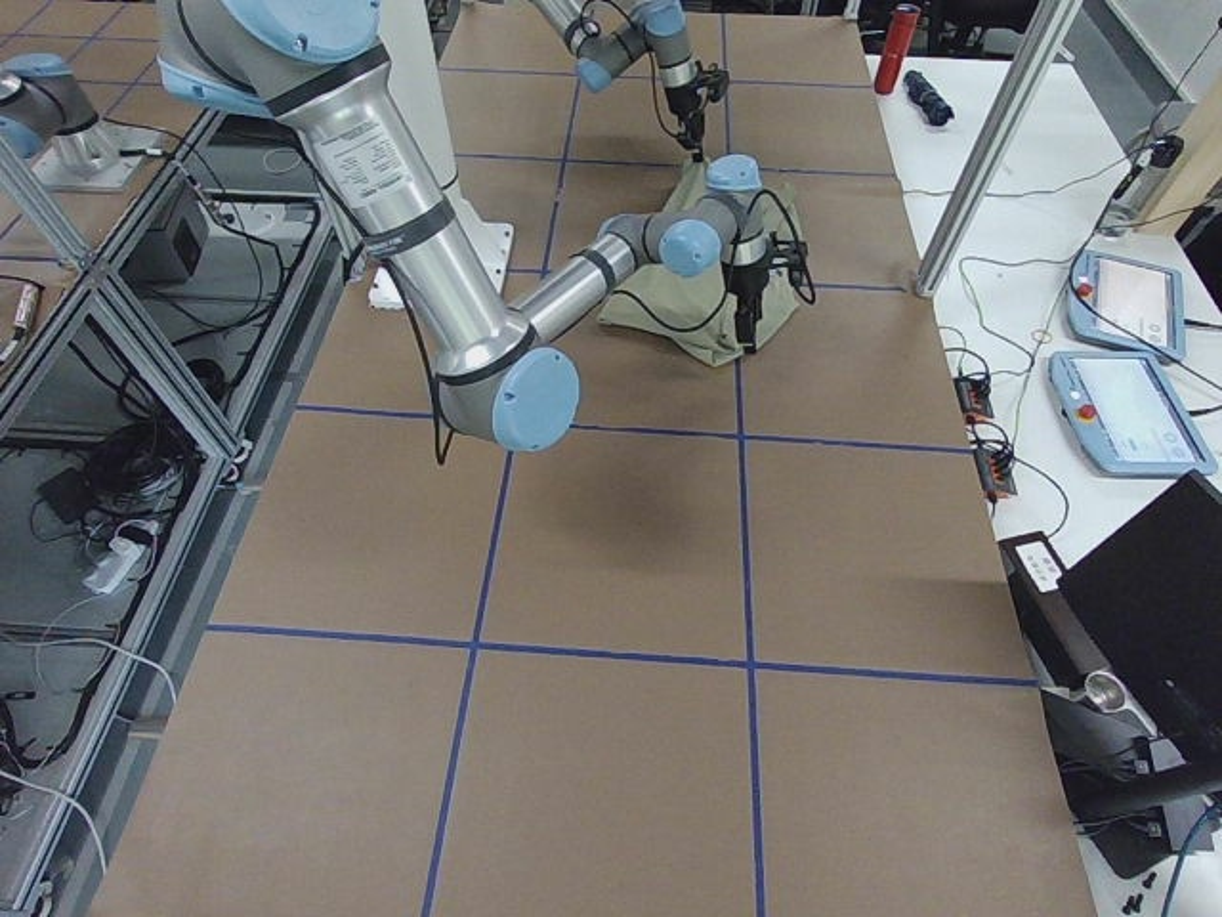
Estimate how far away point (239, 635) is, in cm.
103.0
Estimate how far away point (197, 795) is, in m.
0.913
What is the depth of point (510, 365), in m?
0.740
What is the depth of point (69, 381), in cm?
226.0
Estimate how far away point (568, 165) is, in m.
1.714
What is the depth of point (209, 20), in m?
0.566
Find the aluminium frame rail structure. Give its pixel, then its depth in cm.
(144, 373), 176.4 cm
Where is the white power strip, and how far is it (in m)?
(111, 570), 1.857 m
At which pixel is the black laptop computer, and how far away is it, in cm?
(1142, 608), 89.0 cm
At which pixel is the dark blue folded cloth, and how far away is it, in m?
(928, 98), 2.028 m
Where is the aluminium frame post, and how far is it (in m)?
(1049, 33), 1.017 m
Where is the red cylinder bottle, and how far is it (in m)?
(902, 31), 1.952 m
